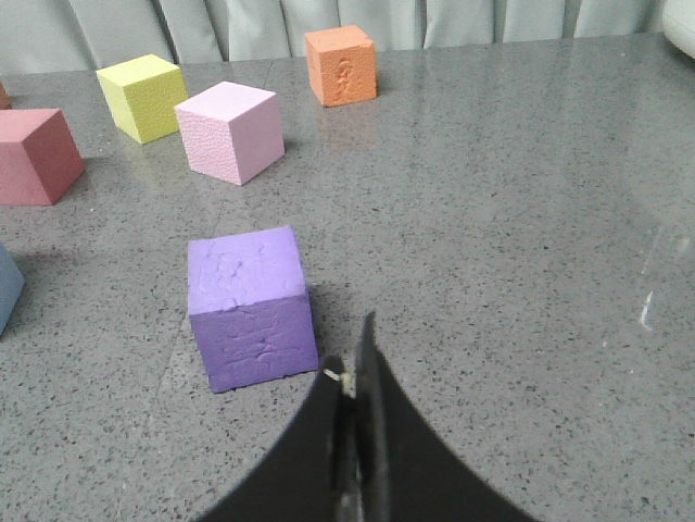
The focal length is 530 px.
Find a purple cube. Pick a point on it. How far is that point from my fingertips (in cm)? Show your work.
Where the fingertips would meet: pixel (357, 395), depth ≈ 11.7 cm
Purple cube: pixel (250, 310), depth ≈ 26.0 cm
Forward = object depth - fingertip depth = 26.0 - 11.7 = 14.3 cm
Right of the fingertips ≈ -4.9 cm
Down from the fingertips ≈ -0.2 cm
Total distance = √(forward² + right² + down²) = √(14.3² + (-4.9)² + (-0.2)²) = 15.1 cm
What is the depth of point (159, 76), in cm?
51.2
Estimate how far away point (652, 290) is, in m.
0.328
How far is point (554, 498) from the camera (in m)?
0.234
